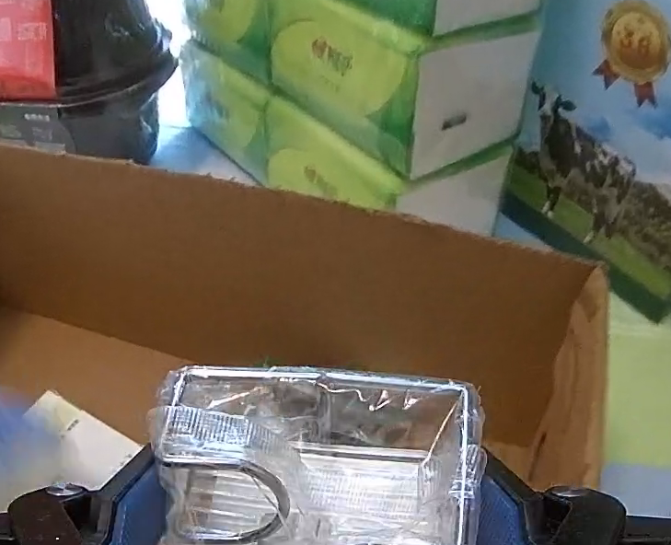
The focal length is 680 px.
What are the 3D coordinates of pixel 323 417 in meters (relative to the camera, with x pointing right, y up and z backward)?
(-0.002, -0.029, -0.135)

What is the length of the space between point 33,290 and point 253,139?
185mm

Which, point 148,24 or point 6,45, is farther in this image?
point 148,24

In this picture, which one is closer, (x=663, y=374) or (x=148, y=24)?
(x=663, y=374)

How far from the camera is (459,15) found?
1.014 feet

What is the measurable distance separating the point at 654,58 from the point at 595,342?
19.4cm

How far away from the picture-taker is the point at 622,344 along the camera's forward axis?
0.40 m

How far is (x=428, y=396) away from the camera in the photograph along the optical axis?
0.14 metres

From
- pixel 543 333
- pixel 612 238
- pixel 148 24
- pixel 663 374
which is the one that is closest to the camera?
pixel 543 333

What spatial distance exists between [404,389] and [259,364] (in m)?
0.23

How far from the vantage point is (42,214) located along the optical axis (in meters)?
0.33

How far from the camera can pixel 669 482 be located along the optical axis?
325 mm

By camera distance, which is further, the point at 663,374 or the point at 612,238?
the point at 612,238

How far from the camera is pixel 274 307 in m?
0.32

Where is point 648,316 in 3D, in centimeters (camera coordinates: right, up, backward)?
(20.2, -2.7, -41.2)

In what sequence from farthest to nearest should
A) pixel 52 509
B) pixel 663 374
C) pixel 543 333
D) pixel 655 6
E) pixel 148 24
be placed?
pixel 148 24
pixel 663 374
pixel 655 6
pixel 543 333
pixel 52 509

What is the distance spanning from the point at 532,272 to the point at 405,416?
0.487 ft

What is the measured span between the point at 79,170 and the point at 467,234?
6.96 inches

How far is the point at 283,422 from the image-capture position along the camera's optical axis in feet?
0.44

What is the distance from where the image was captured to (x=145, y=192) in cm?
30.0

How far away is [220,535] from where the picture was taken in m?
0.12

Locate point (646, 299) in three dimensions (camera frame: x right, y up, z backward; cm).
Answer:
(19.8, -1.6, -40.8)

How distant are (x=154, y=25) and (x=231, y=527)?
1.374ft
